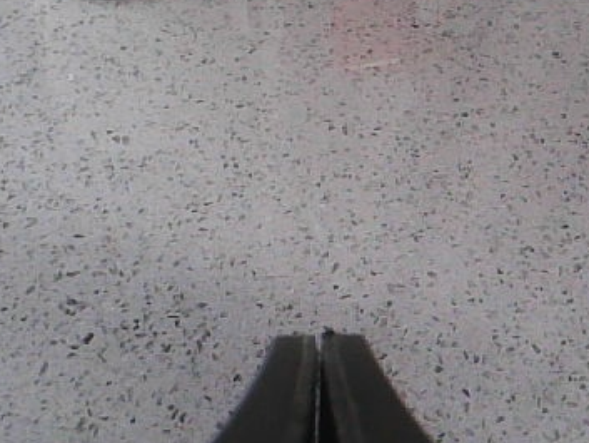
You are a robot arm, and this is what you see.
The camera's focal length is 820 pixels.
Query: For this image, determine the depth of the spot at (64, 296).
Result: 265 millimetres from the camera.
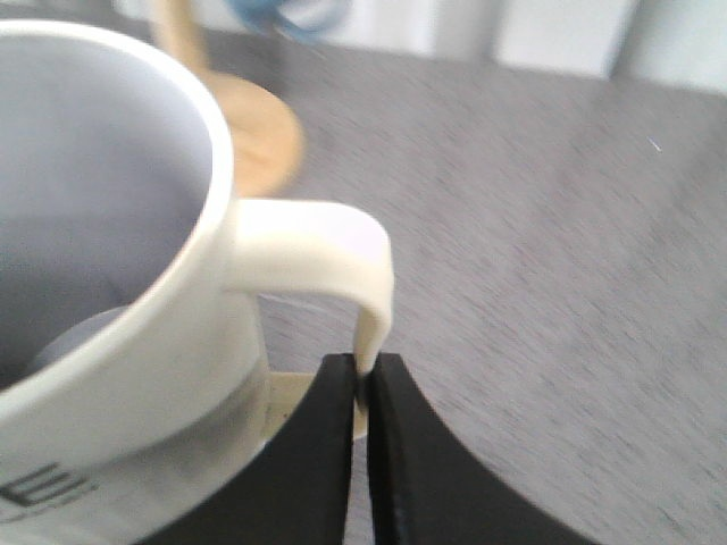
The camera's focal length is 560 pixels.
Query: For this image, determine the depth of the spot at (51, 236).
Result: 126 millimetres from the camera.
